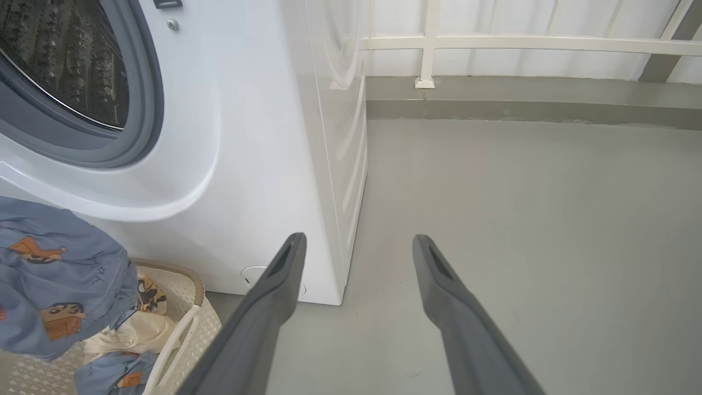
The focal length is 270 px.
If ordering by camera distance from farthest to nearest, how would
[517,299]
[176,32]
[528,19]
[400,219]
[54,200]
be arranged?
[528,19]
[400,219]
[517,299]
[54,200]
[176,32]

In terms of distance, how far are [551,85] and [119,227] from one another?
126.2cm

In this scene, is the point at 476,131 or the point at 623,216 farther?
the point at 476,131

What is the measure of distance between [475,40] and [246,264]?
0.95 m

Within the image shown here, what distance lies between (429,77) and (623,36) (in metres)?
0.63

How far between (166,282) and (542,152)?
954mm

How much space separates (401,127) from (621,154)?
2.066 feet

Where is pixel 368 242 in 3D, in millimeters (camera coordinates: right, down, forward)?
(38, 104, 590)

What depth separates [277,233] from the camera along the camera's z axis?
13.73 inches

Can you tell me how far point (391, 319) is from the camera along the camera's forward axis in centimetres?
47.0

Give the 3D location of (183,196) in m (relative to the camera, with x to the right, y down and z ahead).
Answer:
(-0.210, 0.001, 0.336)

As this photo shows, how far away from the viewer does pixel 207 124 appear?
10.21 inches

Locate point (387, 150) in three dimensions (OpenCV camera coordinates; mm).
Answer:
(113, -137, 833)

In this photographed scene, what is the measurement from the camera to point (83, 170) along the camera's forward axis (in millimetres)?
337

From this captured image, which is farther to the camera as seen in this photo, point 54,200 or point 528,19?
point 528,19

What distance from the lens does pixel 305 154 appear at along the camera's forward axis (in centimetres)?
26.0

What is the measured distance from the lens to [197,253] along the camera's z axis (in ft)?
1.33

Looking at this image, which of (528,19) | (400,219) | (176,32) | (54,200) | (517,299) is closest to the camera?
(176,32)

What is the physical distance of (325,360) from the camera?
43.0 cm

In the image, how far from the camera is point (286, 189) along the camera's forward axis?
29.4 cm

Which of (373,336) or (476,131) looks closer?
(373,336)

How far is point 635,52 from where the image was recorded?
827 mm

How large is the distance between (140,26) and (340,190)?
28.0 cm
